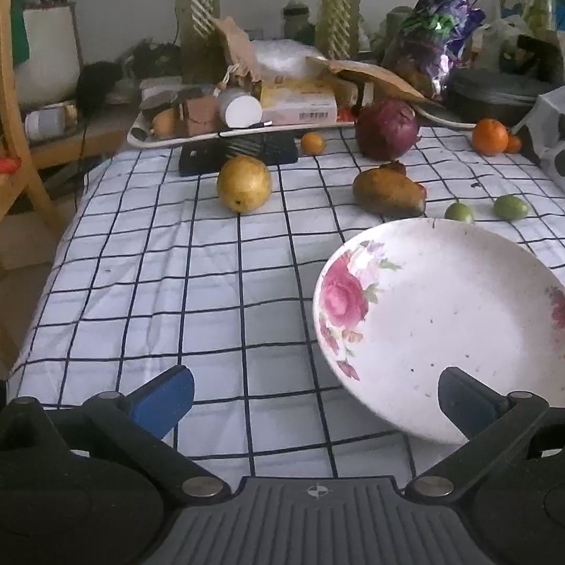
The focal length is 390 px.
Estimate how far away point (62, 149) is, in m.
0.75
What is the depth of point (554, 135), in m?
0.46
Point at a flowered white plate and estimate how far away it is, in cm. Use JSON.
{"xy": [412, 299], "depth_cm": 29.9}
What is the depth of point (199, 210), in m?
0.39
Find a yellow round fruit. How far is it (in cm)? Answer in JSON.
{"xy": [245, 185], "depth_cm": 35.5}
